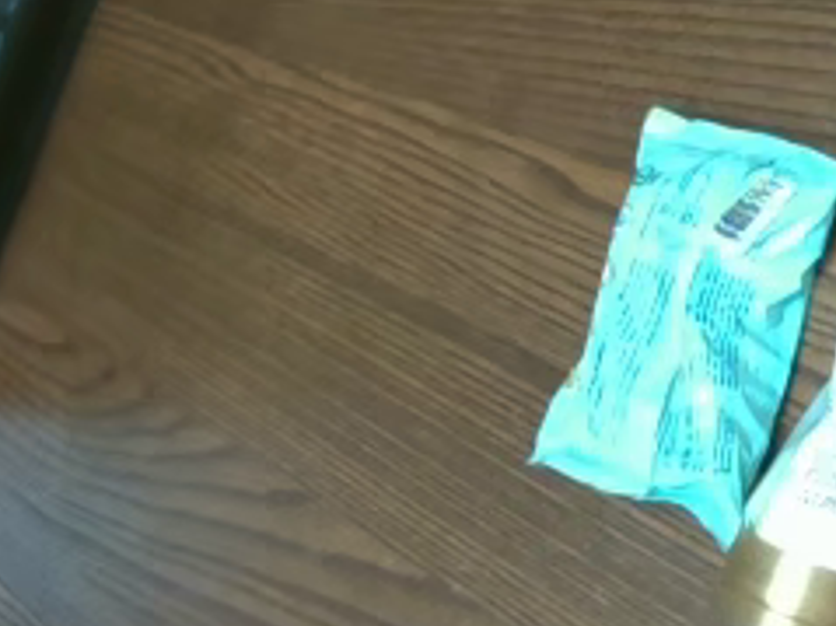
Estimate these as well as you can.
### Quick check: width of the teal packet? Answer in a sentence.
It measures about 0.063 m.

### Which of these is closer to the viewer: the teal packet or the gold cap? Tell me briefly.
Should be the gold cap.

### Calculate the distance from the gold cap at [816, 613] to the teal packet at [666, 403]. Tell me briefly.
approx 0.080 m

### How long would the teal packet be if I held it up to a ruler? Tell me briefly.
0.121 m.

